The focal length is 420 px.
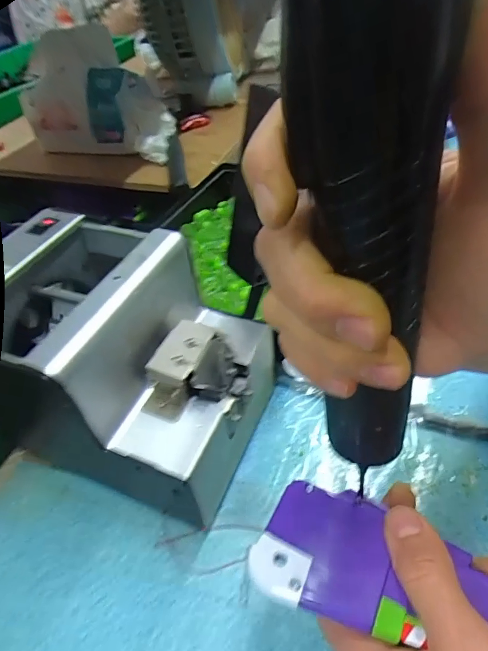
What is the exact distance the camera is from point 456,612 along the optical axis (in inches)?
5.66

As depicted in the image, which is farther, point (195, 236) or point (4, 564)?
point (195, 236)

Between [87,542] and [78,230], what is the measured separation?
21.5 cm

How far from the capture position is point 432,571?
0.508 feet

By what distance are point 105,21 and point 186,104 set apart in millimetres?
1518

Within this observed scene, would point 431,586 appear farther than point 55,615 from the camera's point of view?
No

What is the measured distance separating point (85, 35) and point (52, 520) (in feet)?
1.821

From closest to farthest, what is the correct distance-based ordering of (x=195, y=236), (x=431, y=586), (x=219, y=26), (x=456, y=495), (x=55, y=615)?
(x=431, y=586)
(x=55, y=615)
(x=456, y=495)
(x=195, y=236)
(x=219, y=26)

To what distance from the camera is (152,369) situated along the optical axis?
0.801ft

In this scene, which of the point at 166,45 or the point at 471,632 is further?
the point at 166,45

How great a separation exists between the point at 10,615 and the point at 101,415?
0.140m

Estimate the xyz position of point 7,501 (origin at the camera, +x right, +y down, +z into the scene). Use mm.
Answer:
(-172, 128, 304)

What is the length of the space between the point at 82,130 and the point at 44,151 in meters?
0.088

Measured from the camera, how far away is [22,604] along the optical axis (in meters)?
0.257

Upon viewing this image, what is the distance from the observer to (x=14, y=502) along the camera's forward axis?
0.302 meters

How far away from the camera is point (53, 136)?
611 mm

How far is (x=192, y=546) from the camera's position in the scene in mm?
270

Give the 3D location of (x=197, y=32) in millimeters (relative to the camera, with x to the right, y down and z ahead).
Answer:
(-70, -437, 622)

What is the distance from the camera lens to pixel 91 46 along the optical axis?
1.752 feet

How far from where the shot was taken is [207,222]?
1.615 feet

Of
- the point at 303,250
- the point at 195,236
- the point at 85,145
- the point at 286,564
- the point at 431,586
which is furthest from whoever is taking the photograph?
the point at 85,145

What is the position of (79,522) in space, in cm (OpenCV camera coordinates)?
(-11.3, 13.6, 28.8)

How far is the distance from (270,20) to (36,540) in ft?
3.115
